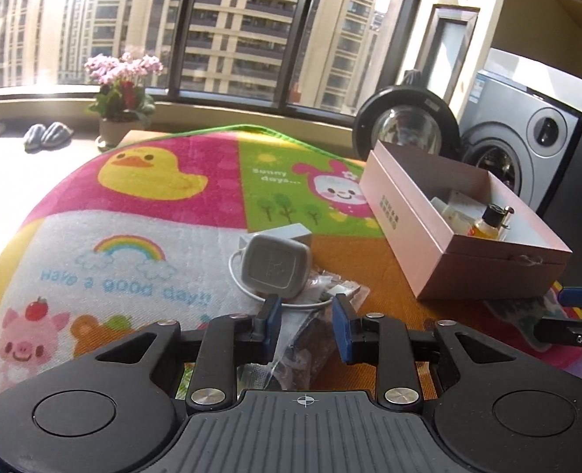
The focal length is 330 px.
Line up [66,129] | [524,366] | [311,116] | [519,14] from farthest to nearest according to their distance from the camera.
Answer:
[311,116]
[66,129]
[519,14]
[524,366]

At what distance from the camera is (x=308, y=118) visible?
2053 millimetres

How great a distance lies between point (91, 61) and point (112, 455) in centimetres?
189.7

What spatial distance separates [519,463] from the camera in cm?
3.6

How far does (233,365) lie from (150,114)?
1.766 m

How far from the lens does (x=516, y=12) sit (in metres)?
1.022

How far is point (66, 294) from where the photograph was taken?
0.583ft

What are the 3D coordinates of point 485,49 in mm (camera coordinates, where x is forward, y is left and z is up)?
(1182, -928, 891)

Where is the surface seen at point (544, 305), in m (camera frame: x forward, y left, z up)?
(0.294, -0.294, -0.085)

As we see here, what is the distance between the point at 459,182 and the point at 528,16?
4.921 feet

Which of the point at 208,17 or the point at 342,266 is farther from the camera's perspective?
the point at 208,17

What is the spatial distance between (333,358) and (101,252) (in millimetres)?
181

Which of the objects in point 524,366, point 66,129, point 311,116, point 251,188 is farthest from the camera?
point 311,116

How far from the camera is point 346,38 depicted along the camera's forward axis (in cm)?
183.6

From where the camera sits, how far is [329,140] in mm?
2085

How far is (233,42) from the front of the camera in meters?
1.707

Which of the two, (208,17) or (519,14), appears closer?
(519,14)

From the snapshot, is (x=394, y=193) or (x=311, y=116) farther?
(x=311, y=116)

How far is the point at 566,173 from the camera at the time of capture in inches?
32.42

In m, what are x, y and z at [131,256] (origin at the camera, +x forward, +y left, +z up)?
(0.225, 0.119, -0.015)

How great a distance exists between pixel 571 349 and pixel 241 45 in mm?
2050

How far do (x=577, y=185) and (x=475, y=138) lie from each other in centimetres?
57.1

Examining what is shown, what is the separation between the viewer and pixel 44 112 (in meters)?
1.521
